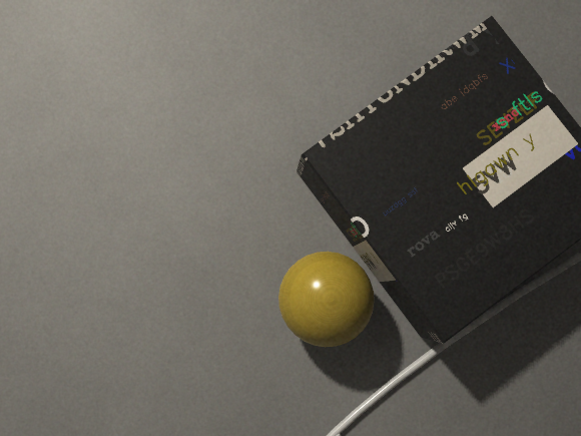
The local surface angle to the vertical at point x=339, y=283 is 68°.
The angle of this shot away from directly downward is 7°.
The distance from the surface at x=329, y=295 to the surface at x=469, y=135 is 85 mm.
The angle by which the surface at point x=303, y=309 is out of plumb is 54°.
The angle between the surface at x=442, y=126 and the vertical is 90°.
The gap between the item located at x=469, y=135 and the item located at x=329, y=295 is 5 mm.
